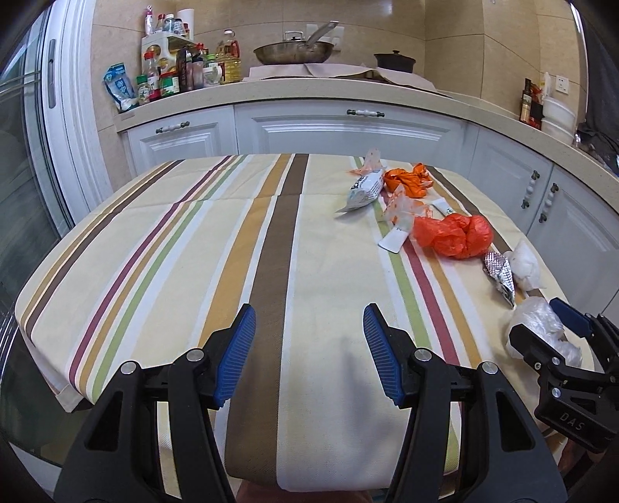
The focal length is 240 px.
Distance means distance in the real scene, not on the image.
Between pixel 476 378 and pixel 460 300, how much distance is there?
0.139 meters

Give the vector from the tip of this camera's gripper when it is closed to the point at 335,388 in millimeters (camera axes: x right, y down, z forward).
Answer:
(16, 51, 0)

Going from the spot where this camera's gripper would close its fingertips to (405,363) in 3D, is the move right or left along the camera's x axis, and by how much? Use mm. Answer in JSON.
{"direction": "right", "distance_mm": 35}

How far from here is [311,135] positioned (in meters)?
0.664

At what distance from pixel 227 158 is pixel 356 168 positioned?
0.285m

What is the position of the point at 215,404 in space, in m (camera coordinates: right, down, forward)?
(-0.031, 0.050, 0.062)

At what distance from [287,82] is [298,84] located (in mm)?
30

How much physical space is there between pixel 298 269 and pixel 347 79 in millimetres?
613

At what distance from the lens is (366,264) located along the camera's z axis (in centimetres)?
21.9

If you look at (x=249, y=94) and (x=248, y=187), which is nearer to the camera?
(x=248, y=187)

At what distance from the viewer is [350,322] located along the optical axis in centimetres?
16.9

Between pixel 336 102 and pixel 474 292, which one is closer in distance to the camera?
pixel 474 292

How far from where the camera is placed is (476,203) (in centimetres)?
33.6

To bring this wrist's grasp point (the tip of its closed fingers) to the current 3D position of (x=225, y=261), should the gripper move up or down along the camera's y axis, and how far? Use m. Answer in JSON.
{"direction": "up", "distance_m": 0.024}

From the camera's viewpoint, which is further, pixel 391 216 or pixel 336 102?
pixel 336 102

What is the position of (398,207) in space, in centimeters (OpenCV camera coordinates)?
(9.5, -4.6, 24.5)

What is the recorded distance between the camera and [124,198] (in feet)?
1.174

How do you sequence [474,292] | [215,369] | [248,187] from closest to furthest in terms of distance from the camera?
[215,369] → [474,292] → [248,187]

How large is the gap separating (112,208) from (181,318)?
1.112ft

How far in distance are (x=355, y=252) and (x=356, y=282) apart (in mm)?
40

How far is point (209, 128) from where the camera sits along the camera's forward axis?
60.4 centimetres

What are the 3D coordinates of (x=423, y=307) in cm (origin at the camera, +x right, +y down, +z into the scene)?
(9.3, 4.7, 17.8)

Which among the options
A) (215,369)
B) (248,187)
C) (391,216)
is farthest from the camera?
(248,187)

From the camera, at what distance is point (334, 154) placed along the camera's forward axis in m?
0.708

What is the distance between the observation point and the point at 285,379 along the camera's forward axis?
13.5cm

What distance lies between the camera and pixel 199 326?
0.163 m

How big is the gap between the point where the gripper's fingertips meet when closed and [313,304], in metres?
0.053
